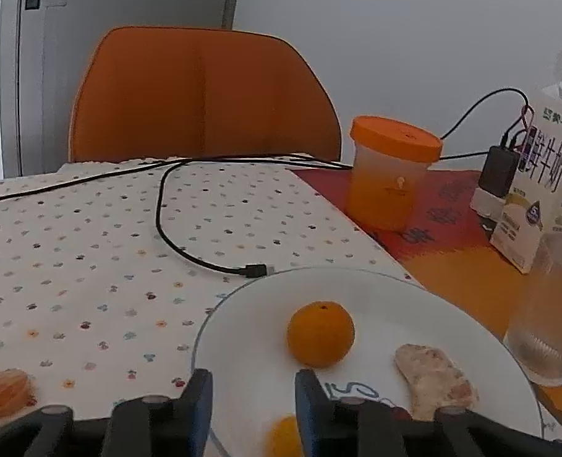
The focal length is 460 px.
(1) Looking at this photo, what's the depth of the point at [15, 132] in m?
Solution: 1.48
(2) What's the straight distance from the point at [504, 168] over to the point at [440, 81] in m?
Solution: 0.45
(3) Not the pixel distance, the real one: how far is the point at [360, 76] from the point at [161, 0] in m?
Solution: 0.87
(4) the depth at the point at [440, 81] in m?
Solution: 0.97
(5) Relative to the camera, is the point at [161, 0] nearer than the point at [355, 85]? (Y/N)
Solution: N
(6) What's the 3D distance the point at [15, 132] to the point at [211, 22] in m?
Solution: 0.86
